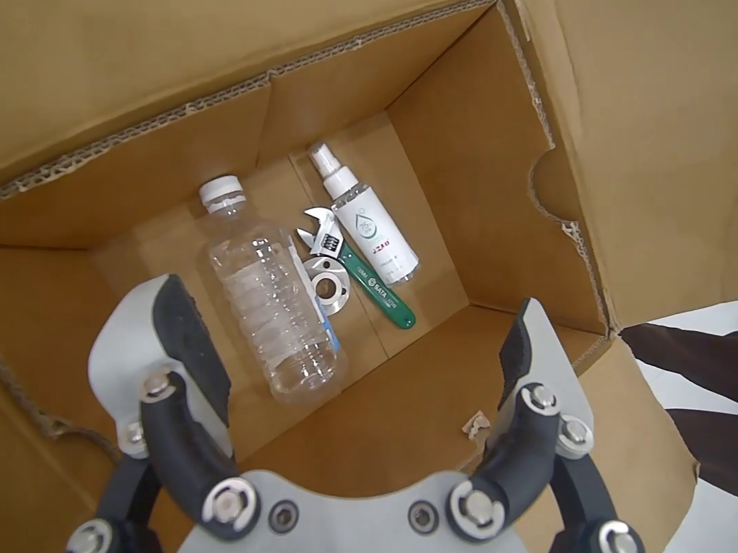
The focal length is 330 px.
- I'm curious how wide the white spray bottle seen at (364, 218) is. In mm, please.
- Around 37 mm across.
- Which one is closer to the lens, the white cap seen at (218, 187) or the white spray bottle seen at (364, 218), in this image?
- The closer one is the white cap.
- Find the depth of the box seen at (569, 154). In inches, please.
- I'd say 7.4 in.
